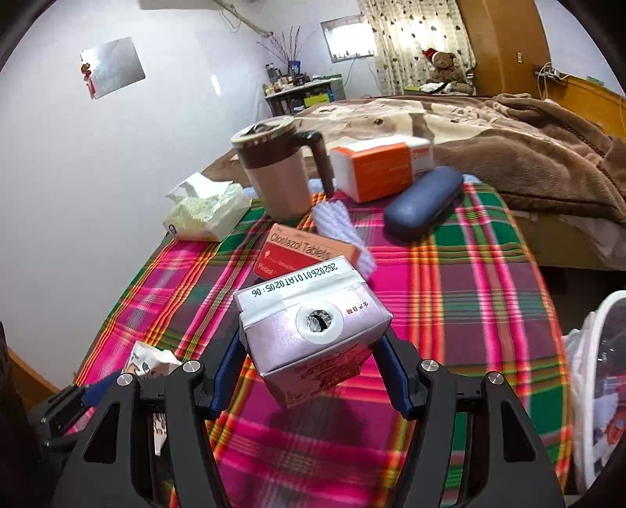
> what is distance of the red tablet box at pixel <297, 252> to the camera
Around 22.0 cm.
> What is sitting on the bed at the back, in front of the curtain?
It is a brown teddy bear wearing a red hat.
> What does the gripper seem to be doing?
It seems to be picking up or holding a small box above the table.
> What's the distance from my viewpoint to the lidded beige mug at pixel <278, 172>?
Around 28.3 cm.
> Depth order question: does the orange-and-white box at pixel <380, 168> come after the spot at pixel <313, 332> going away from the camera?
Yes.
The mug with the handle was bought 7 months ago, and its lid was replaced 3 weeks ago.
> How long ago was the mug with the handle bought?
7 months ago
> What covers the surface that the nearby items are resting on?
A bright plaid cloth with pink, green and yellow in it covers the surface.
